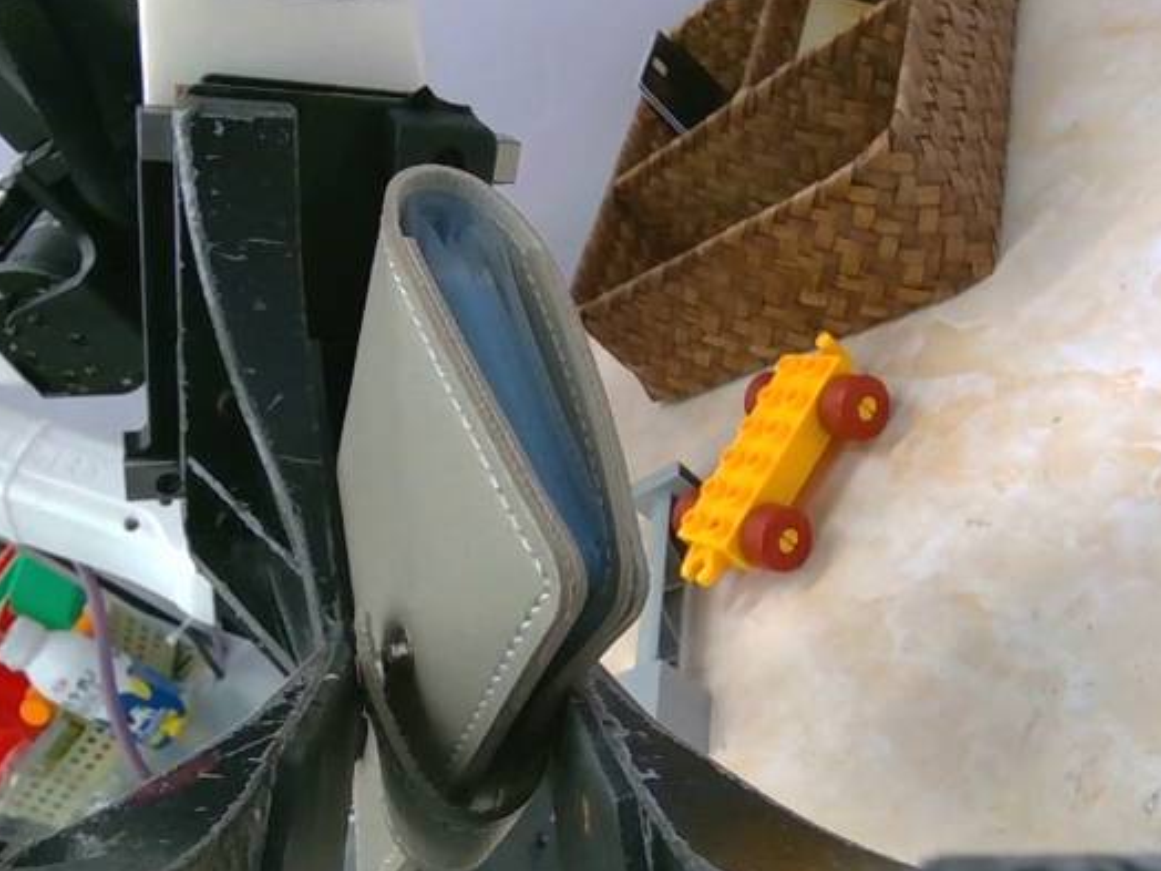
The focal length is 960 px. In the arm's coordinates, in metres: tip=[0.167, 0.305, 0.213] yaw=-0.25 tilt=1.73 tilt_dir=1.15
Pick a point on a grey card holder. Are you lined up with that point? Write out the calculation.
Grey card holder: pixel (488, 506)
Spot straight below the gripper: (453, 661)
Error right in the picture ≈ 0.034 m
Error up in the picture ≈ -0.018 m, ignoring height (the point only appears above the landing spot because of the viewpoint)
Picture right, in the arm's axes = (cos(yaw), sin(yaw)) = (cos(-0.25), sin(-0.25)) = (0.969, -0.247)
Picture up, in the arm's axes = (-sin(yaw), cos(yaw)) = (0.247, 0.969)
Move = error right · picture right + error up · picture up = 0.034 · (0.969, -0.247) + (-0.018) · (0.247, 0.969) = (0.029, -0.026) m
Goal = tip + move = (0.167, 0.305) + (0.029, -0.026) = (0.196, 0.279) m
Length of the move = √(0.029² + (-0.026)²) = 0.039 m
Lined up (within 0.02 m)? 0.039 ≥ 0.02, so no
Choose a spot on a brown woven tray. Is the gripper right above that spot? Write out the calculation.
Brown woven tray: pixel (794, 222)
Spot straight below the gripper: (453, 661)
Error right in the picture ≈ 0.074 m
Error up in the picture ≈ 0.286 m
Picture right, in the arm's axes = (cos(yaw), sin(yaw)) = (cos(-0.25), sin(-0.25)) = (0.969, -0.247)
Picture up, in the arm's axes = (-sin(yaw), cos(yaw)) = (0.247, 0.969)
Move = error right · picture right + error up · picture up = 0.074 · (0.969, -0.247) + 0.286 · (0.247, 0.969) = (0.142, 0.259) m
Goal = tip + move = (0.167, 0.305) + (0.142, 0.259) = (0.309, 0.564) m
Length of the move = √(0.142² + 0.259²) = 0.295 m
Lined up (within 0.02 m)? 0.295 ≥ 0.02, so no
